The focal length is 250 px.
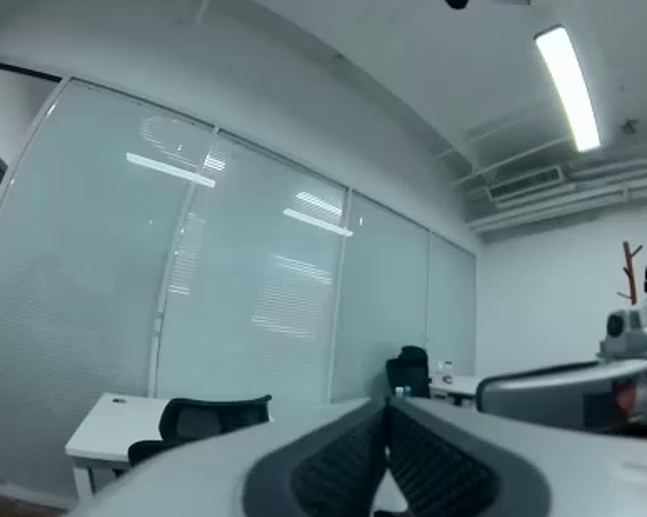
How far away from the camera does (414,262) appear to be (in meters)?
2.63

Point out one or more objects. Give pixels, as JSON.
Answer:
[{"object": "glass wall", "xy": [197, 321]}]

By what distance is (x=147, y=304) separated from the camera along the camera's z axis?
1367 mm

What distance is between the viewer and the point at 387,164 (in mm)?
2653

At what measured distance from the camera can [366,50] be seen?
1.96 meters

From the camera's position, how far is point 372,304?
223.2cm

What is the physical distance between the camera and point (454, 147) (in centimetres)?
277.6

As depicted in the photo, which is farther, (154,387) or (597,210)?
(597,210)

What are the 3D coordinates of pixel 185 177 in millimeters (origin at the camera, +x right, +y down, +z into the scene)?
(-926, -540, 1606)

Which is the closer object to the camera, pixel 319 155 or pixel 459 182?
pixel 319 155

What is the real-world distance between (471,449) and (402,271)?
8.472 ft

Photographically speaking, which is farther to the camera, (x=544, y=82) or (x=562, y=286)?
(x=562, y=286)

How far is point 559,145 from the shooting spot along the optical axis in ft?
6.76

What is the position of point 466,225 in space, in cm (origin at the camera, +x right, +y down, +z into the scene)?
(210.1, -52.0, 334.7)

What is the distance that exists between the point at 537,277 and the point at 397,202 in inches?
87.50

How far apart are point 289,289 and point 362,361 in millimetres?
914

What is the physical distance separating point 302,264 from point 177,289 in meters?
0.88

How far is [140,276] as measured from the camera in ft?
4.51
